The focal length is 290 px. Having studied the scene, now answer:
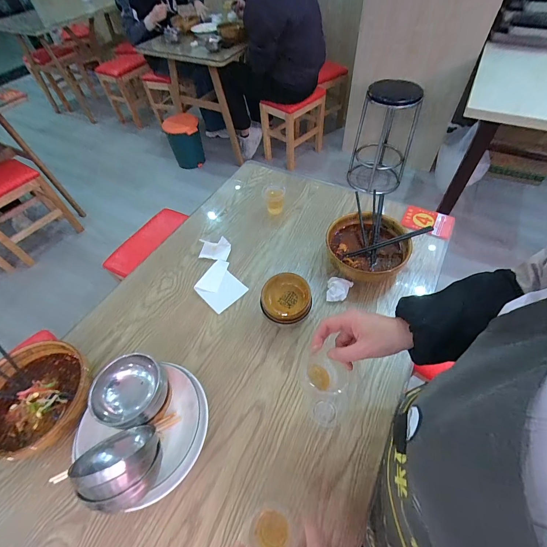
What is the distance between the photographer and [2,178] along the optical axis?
62.68 inches

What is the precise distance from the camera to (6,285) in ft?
5.553

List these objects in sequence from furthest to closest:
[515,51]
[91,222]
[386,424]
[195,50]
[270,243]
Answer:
[91,222], [195,50], [515,51], [270,243], [386,424]

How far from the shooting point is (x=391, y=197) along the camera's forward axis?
2122mm

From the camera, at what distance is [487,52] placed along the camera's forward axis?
1541 mm

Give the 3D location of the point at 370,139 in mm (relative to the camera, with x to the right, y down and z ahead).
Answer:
(752, -1041, 2228)

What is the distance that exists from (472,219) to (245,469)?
185.8cm

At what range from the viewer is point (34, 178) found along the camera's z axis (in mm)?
1614

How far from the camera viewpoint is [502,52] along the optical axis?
1.498 meters

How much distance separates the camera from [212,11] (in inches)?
75.24

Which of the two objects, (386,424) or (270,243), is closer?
(386,424)

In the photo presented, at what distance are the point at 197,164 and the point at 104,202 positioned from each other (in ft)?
2.346

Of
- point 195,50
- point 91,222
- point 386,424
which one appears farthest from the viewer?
point 91,222

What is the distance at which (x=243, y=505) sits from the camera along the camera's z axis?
46.6 cm

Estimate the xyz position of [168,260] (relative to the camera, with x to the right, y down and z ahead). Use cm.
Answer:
(-27.6, -3.4, 77.2)

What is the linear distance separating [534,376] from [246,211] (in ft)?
2.616

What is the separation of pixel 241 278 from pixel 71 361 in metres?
0.394

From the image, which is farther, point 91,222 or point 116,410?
point 91,222

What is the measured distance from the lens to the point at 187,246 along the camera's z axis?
0.813 meters

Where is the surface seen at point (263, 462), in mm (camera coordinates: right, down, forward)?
(-17, 325, 499)

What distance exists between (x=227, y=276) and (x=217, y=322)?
0.412ft

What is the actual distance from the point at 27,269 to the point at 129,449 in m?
1.788

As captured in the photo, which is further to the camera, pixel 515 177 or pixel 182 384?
pixel 515 177
